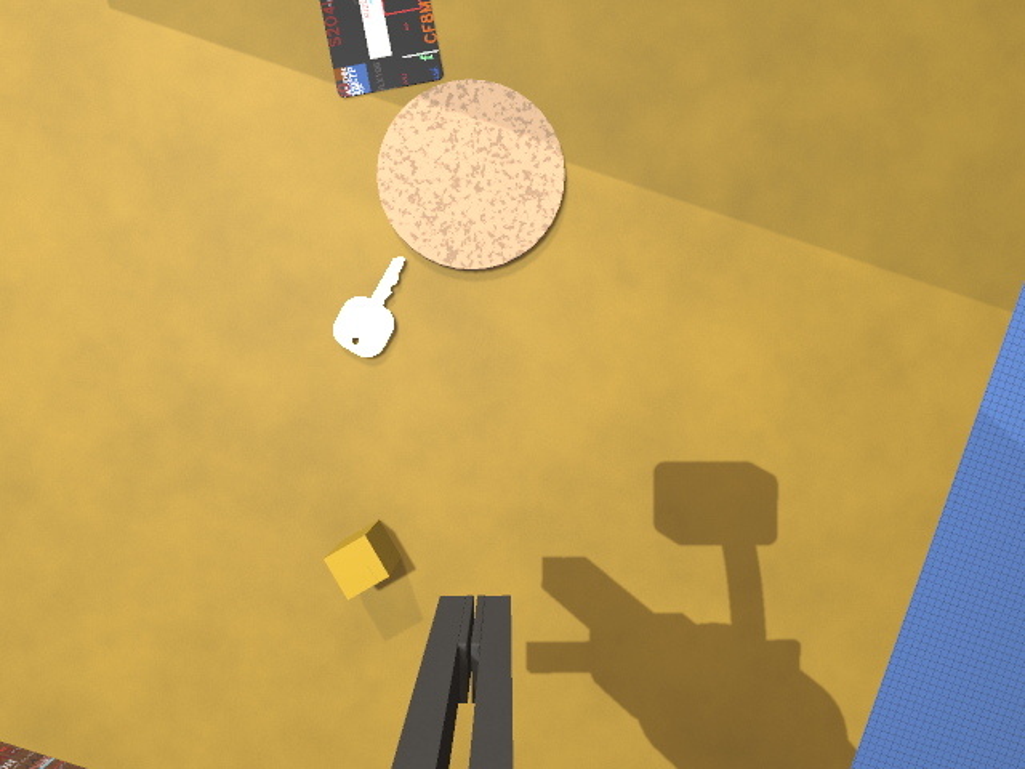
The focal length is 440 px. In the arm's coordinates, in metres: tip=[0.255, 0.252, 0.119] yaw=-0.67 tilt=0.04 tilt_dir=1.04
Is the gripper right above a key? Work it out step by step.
Key: at (369, 318)
Going straight down, the gripper lands at: (490, 516)
Gap right in the picture ~ -0.061 m
Gap up in the picture ~ 0.102 m
Picture right, in the arm's axes = (cos(yaw), sin(yaw)) = (cos(-0.67), sin(-0.67)) = (0.784, -0.621)
Picture up, in the arm's axes = (-sin(yaw), cos(yaw)) = (0.621, 0.784)
Move = gap right * picture right + gap up * picture up = -0.061 * (0.784, -0.621) + 0.102 * (0.621, 0.784) = (0.016, 0.118) m
New position = tip + move = (0.255, 0.252) + (0.016, 0.118) = (0.271, 0.370) m
Length of the move = sqrt(0.016**2 + 0.118**2) = 0.119 m
Lined up (within 0.02 m)? 0.119 >= 0.02, so no
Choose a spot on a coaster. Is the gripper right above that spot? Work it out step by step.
Coaster: at (471, 175)
Going straight down, the gripper lands at: (490, 516)
Gap right in the picture ~ -0.008 m
Gap up in the picture ~ 0.173 m
Picture right, in the arm's axes = (cos(yaw), sin(yaw)) = (cos(-0.67), sin(-0.67)) = (0.784, -0.621)
Picture up, in the arm's axes = (-sin(yaw), cos(yaw)) = (0.621, 0.784)
Move = gap right * picture right + gap up * picture up = -0.008 * (0.784, -0.621) + 0.173 * (0.621, 0.784) = (0.101, 0.141) m
New position = tip + move = (0.255, 0.252) + (0.101, 0.141) = (0.356, 0.393) m
Length of the move = sqrt(0.101**2 + 0.141**2) = 0.173 m
Lined up (within 0.02 m)? 0.173 >= 0.02, so no
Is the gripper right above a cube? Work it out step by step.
Cube: at (362, 559)
Going straight down, the gripper lands at: (490, 516)
Gap right in the picture ~ -0.059 m
Gap up in the picture ~ -0.012 m
Picture right, in the arm's axes = (cos(yaw), sin(yaw)) = (cos(-0.67), sin(-0.67)) = (0.784, -0.621)
Picture up, in the arm's axes = (-sin(yaw), cos(yaw)) = (0.621, 0.784)
Move = gap right * picture right + gap up * picture up = -0.059 * (0.784, -0.621) + (-0.012) * (0.621, 0.784) = (-0.054, 0.027) m
New position = tip + move = (0.255, 0.252) + (-0.054, 0.027) = (0.201, 0.279) m
Length of the move = sqrt((-0.054)**2 + 0.027**2) = 0.060 m
Lined up (within 0.02 m)? 0.060 >= 0.02, so no
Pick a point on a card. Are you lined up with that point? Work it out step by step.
Card: at (381, 44)
Going straight down, the gripper lands at: (490, 516)
Gap right in the picture ~ -0.053 m
Gap up in the picture ~ 0.239 m
Picture right, in the arm's axes = (cos(yaw), sin(yaw)) = (cos(-0.67), sin(-0.67)) = (0.784, -0.621)
Picture up, in the arm's axes = (-sin(yaw), cos(yaw)) = (0.621, 0.784)
Move = gap right * picture right + gap up * picture up = -0.053 * (0.784, -0.621) + 0.239 * (0.621, 0.784) = (0.107, 0.220) m
New position = tip + move = (0.255, 0.252) + (0.107, 0.220) = (0.362, 0.472) m
Length of the move = sqrt(0.107**2 + 0.220**2) = 0.245 m
Lined up (within 0.02 m)? 0.245 >= 0.02, so no
